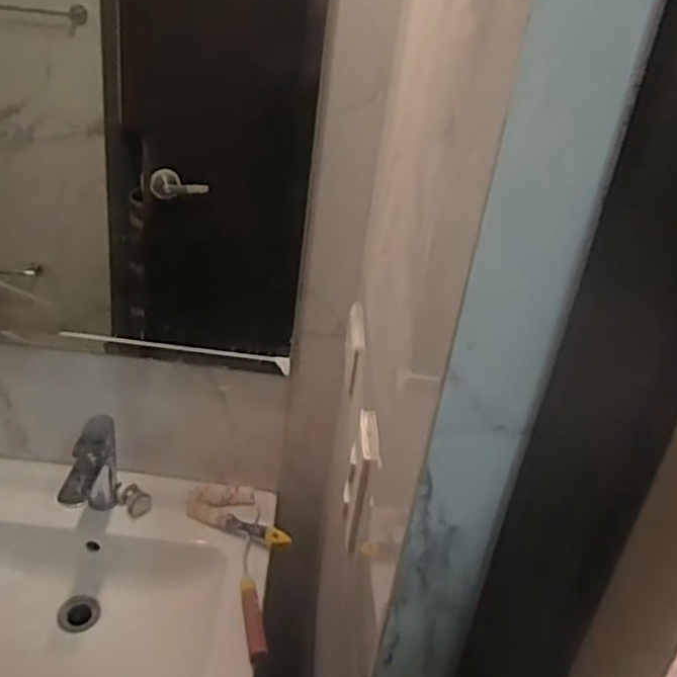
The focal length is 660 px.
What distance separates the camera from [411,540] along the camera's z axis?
0.410 m

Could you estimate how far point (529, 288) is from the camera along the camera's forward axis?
0.325m

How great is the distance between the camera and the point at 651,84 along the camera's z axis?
0.271 meters

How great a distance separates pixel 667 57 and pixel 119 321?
2.582 metres

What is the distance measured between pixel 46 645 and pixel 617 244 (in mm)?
1027

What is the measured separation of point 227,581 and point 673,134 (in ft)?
2.953

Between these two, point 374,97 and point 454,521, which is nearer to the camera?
point 454,521

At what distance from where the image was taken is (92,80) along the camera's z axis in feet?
6.764

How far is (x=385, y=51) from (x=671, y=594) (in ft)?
2.181

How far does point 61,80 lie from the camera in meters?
2.050

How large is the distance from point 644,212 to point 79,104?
2.198m

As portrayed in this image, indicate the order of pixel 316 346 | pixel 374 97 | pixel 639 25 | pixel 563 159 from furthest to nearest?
pixel 316 346
pixel 374 97
pixel 563 159
pixel 639 25

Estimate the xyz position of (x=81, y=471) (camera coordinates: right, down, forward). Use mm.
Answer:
(-382, 195, 969)

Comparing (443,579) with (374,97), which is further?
(374,97)

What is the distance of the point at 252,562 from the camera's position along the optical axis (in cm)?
103.1

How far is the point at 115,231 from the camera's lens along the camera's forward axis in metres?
2.408

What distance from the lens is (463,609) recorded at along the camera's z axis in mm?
436

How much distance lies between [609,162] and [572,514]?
7.58 inches

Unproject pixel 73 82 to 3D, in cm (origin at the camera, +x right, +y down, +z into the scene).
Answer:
(-87.7, -84.6, 205.9)

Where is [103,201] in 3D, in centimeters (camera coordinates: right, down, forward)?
(-90.7, -52.7, 244.9)

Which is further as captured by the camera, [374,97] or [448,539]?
[374,97]

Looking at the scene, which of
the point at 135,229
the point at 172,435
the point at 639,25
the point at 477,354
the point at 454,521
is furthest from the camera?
the point at 135,229

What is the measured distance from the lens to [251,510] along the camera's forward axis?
110.7 cm
